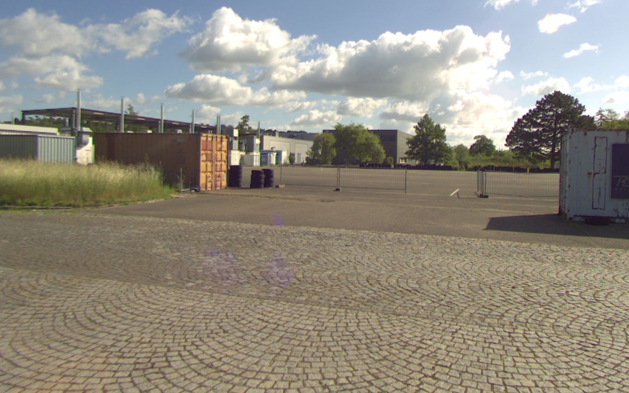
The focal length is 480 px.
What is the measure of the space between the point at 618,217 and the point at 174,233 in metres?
11.7

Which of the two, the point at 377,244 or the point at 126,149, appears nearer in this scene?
the point at 377,244

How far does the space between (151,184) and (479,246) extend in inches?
546

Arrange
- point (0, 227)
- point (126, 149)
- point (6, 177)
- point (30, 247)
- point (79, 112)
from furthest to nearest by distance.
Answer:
point (79, 112), point (126, 149), point (6, 177), point (0, 227), point (30, 247)

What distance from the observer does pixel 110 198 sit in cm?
1644

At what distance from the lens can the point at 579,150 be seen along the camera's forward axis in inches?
526

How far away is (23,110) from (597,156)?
66.9 meters

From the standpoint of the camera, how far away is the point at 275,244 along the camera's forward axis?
8.76m

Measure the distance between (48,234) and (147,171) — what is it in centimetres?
1040

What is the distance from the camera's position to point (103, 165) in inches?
825

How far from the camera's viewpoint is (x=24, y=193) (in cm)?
1582

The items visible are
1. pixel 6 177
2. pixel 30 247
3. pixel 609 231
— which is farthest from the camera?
pixel 6 177

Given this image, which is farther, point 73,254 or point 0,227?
point 0,227

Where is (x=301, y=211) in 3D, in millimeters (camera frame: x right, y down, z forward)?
(-376, 414, 14403)

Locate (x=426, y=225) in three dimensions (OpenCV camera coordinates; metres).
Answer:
(2.76, 0.68, 11.80)

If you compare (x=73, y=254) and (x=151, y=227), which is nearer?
(x=73, y=254)

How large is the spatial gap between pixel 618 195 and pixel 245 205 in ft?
36.2

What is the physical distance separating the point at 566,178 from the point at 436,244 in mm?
8043

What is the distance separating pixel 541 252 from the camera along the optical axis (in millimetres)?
8656

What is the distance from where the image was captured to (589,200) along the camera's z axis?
13.3 metres

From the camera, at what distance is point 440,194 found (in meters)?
21.3

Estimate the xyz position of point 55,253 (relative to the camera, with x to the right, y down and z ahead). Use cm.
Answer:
(-402, 83, 775)

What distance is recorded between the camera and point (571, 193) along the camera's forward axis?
1352 cm
